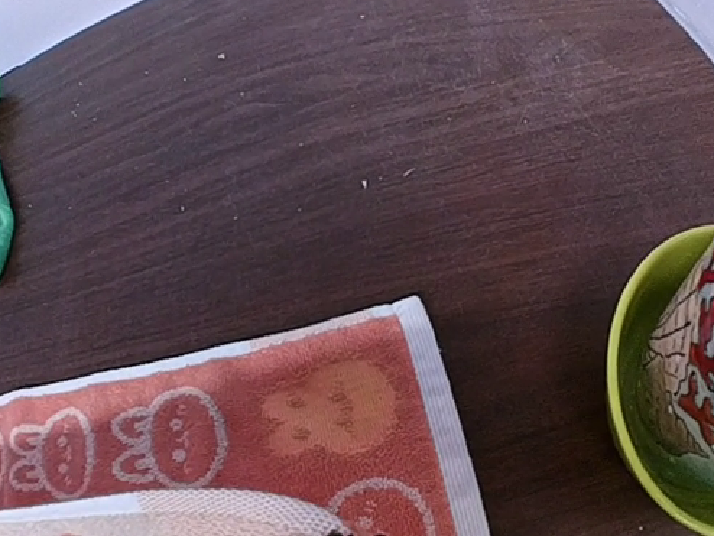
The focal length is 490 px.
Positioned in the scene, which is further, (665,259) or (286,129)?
(286,129)

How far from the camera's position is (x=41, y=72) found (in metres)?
0.40

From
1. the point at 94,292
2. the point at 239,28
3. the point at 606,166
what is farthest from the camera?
the point at 239,28

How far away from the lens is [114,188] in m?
0.29

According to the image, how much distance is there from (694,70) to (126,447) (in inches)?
15.69

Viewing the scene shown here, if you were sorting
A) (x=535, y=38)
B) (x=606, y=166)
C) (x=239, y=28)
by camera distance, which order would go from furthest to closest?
(x=239, y=28), (x=535, y=38), (x=606, y=166)

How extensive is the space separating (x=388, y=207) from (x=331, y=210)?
0.095ft

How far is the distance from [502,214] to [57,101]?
385mm

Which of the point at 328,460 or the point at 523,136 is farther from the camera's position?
the point at 523,136

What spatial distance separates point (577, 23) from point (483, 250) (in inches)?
7.57

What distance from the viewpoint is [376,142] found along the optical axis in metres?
0.26

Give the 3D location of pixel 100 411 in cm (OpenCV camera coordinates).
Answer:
(-13.2, 7.2, 22.1)

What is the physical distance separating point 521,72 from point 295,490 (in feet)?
0.84

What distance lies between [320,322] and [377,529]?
9.5 cm

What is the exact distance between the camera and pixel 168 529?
0.11 m

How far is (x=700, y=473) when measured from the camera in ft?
0.38

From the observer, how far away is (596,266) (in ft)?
0.68

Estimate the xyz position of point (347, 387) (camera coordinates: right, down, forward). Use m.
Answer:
(-0.004, 0.051, 0.204)

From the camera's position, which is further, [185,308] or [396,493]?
[185,308]

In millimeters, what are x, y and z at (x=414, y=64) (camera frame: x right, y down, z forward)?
(36, -127, 287)

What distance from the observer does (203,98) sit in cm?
31.2

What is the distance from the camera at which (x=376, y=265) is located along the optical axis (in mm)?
230

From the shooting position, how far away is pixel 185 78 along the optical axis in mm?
329
